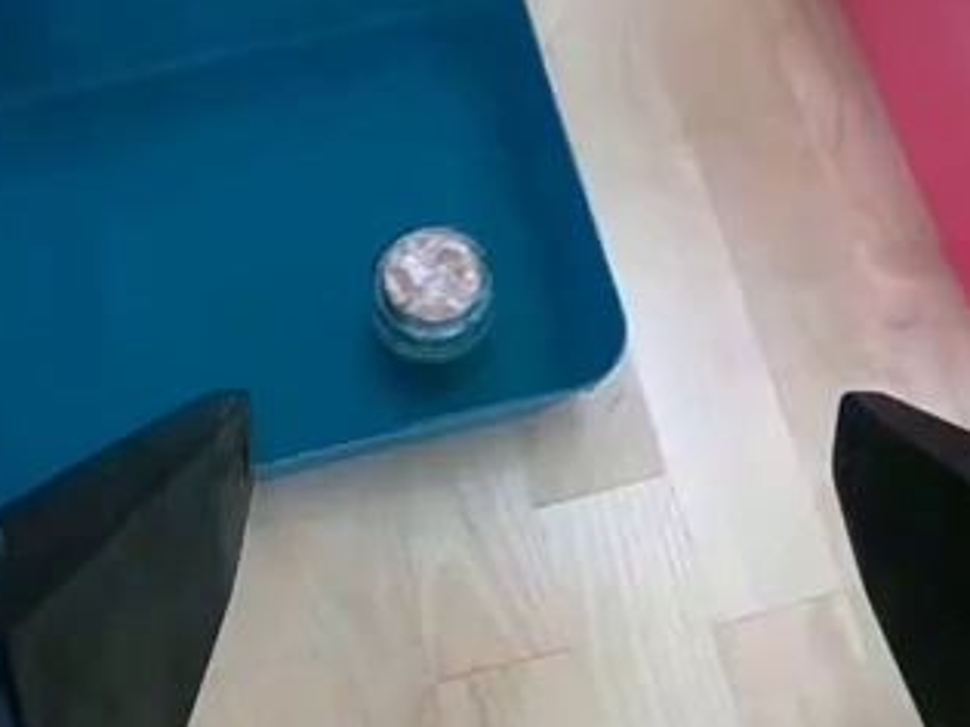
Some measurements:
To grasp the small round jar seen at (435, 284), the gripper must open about 3.5 centimetres.
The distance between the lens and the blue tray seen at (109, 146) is 38.9 centimetres.
